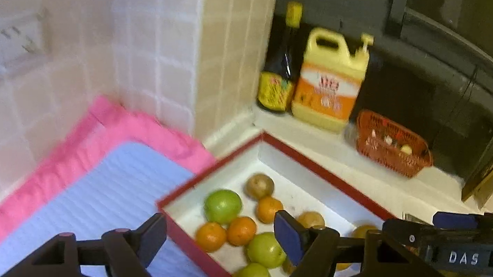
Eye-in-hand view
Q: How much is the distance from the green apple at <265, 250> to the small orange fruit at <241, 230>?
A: ~4.3 centimetres
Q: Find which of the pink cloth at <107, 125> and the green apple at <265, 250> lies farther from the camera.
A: the pink cloth
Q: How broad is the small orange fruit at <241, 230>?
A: ~3.8 centimetres
